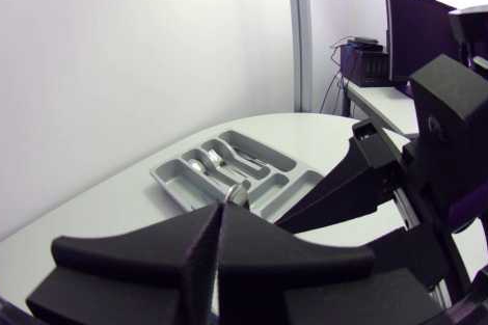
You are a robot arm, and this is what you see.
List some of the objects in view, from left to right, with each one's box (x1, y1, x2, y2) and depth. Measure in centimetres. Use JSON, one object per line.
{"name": "gray cutlery tray", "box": [151, 130, 323, 222], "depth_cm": 53.4}
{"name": "black computer box", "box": [341, 45, 392, 87], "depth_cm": 101.9}
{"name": "white desk", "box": [345, 81, 418, 139], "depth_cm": 83.1}

